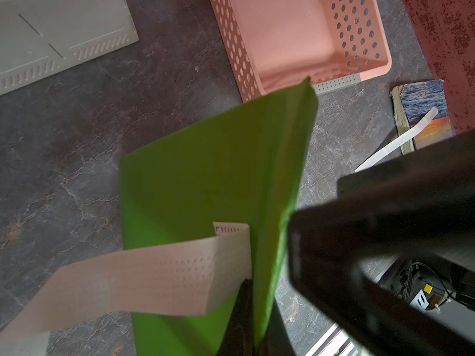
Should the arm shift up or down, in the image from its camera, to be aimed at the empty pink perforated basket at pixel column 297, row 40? up
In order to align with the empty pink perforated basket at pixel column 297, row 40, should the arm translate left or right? right
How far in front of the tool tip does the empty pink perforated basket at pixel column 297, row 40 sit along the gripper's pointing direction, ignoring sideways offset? 0.321 meters
